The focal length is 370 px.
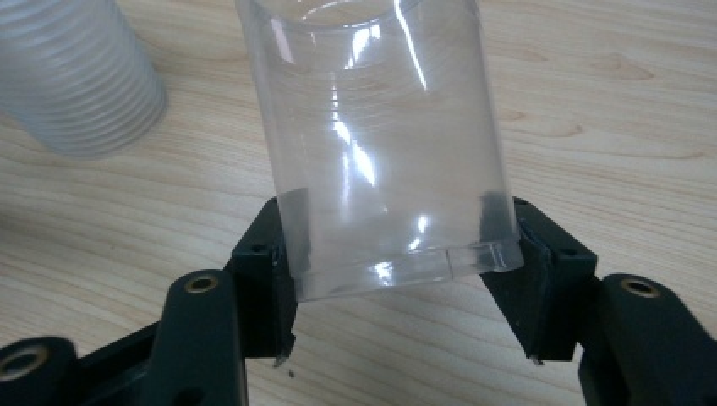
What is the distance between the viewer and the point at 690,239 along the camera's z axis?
17.7 centimetres

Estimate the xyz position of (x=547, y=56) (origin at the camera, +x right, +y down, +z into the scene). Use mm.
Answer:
(127, -98, 245)

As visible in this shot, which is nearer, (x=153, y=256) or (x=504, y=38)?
(x=153, y=256)

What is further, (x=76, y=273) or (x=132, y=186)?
(x=132, y=186)

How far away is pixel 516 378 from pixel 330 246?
11.7 cm

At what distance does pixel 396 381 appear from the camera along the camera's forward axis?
0.14 meters

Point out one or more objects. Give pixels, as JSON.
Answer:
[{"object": "clear plastic cup", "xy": [381, 144]}]

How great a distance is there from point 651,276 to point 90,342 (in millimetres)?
245

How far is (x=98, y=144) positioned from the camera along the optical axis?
7.43 inches

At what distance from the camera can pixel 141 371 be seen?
63 millimetres

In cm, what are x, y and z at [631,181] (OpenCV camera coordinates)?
(14.6, -1.1, 19.4)

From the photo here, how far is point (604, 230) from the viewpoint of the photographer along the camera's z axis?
0.585 ft

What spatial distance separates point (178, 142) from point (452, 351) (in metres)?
0.17

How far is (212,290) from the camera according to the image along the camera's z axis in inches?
2.58

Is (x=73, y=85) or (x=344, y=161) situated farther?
(x=73, y=85)

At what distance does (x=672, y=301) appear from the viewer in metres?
0.06

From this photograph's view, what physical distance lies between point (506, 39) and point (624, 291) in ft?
0.78

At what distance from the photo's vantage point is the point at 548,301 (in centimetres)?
7.2
